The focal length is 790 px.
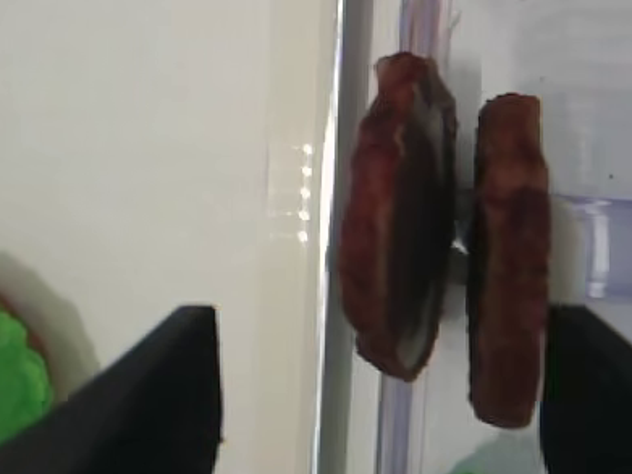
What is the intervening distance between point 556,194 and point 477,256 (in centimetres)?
9.1

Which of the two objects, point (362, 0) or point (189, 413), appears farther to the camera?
point (362, 0)

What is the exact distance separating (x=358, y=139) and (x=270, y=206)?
94mm

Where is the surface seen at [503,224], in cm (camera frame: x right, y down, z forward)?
(4.2, -0.3, 17.6)

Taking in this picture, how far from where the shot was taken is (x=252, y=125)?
0.911ft

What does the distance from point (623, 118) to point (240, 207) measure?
0.136 metres

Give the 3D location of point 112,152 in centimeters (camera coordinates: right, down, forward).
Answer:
(-7.2, -3.0, 28.7)

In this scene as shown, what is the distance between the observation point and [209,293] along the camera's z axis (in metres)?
0.287

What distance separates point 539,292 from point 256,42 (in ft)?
0.477

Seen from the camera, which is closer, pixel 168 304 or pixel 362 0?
pixel 362 0

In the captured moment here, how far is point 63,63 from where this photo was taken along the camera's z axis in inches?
11.26

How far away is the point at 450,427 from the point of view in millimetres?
282

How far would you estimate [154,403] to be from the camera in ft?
0.299

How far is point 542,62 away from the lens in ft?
0.857

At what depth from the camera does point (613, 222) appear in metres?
0.263

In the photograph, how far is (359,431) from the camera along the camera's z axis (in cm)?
28.7

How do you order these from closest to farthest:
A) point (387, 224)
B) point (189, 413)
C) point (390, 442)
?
point (189, 413), point (387, 224), point (390, 442)

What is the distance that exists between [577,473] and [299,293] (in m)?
0.189

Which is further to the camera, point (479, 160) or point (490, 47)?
point (490, 47)

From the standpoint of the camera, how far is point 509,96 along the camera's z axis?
21.2 cm

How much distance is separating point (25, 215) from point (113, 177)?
1.41 inches

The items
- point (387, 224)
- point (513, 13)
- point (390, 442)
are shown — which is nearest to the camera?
point (387, 224)

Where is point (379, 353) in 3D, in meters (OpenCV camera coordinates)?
(0.016, 0.029, 0.199)
